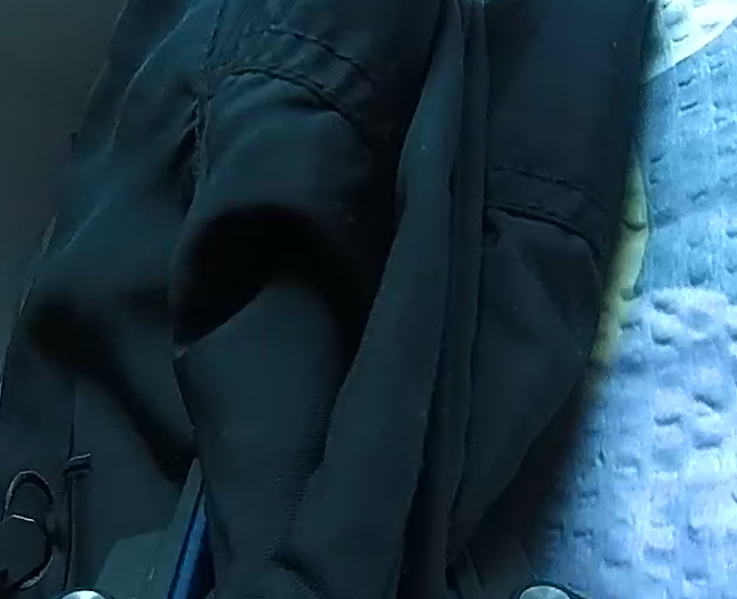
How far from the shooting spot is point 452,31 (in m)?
0.121

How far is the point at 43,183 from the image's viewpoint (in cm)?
120.0

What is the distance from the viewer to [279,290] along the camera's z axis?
10.4 cm

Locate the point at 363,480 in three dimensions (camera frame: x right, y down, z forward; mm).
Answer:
(0, 24, 88)

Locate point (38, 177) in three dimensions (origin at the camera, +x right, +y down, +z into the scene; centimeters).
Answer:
(-62.4, -23.4, 119.2)

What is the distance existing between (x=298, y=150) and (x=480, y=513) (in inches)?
2.46

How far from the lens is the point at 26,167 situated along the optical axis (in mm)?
1180

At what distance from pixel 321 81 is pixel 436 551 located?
74 millimetres

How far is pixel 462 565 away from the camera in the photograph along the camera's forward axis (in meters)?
0.097

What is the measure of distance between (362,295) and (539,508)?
6.0 cm

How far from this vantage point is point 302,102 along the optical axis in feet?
0.352

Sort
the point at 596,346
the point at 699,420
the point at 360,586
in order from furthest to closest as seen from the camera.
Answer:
the point at 596,346, the point at 699,420, the point at 360,586

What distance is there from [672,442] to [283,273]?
2.84 inches

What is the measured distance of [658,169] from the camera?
0.423 ft

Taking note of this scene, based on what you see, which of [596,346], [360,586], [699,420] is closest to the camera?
[360,586]

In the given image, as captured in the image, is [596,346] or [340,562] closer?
[340,562]

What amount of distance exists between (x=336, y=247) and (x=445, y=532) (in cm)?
4.4

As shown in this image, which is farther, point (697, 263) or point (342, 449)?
point (697, 263)

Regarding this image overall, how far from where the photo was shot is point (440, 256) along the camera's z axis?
0.101 meters

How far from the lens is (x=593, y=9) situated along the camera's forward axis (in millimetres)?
130

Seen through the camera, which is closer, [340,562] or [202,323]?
[340,562]

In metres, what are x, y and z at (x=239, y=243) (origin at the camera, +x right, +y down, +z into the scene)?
(-0.020, -0.009, 0.107)

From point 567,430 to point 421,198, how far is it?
5.8 cm
